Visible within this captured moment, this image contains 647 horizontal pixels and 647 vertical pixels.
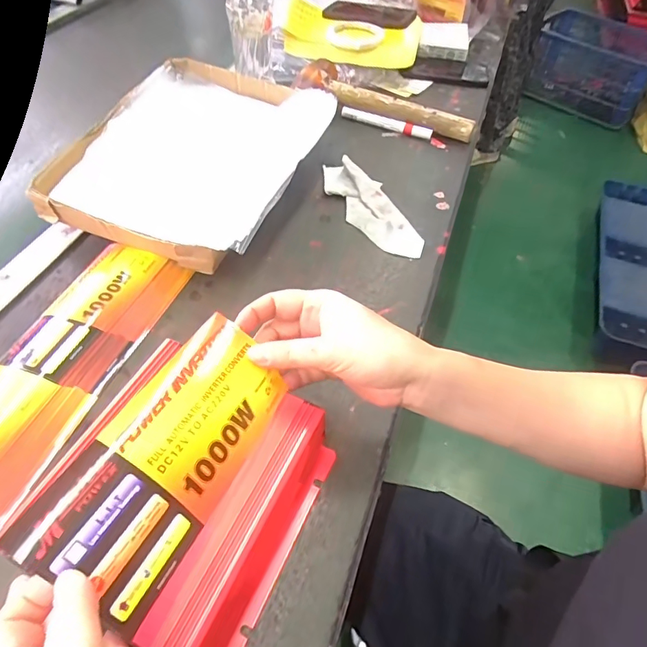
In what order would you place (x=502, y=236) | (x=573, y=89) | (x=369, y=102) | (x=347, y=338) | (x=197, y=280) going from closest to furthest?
1. (x=347, y=338)
2. (x=197, y=280)
3. (x=369, y=102)
4. (x=502, y=236)
5. (x=573, y=89)

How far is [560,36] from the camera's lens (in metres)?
1.944

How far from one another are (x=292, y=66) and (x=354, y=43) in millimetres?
109

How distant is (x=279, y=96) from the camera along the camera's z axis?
23.21 inches

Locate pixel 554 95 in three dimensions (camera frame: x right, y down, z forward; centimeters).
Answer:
(104.8, -103.6, 202.1)

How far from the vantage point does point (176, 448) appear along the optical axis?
25.1cm

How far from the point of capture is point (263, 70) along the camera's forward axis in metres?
0.671

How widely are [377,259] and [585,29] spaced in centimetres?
220.5

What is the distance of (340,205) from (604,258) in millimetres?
1167

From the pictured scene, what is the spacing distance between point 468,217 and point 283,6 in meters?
1.001

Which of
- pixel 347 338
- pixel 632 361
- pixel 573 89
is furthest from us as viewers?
pixel 573 89

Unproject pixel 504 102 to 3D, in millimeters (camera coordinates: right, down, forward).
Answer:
(683, -833, 1676)

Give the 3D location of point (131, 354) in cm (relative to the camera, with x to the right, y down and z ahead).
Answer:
(-18.0, 2.9, 41.7)

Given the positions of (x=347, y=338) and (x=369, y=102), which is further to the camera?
(x=369, y=102)

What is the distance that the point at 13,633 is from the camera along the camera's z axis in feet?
0.625

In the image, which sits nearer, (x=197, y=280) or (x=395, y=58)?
(x=197, y=280)

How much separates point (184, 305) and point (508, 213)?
58.57 inches

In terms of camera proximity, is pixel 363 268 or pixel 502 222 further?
pixel 502 222

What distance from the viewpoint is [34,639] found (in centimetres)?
19.3

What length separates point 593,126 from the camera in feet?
6.419

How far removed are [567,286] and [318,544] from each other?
134.9 cm

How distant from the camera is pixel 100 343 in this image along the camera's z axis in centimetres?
40.7

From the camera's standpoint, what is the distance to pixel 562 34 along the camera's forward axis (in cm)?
194.4
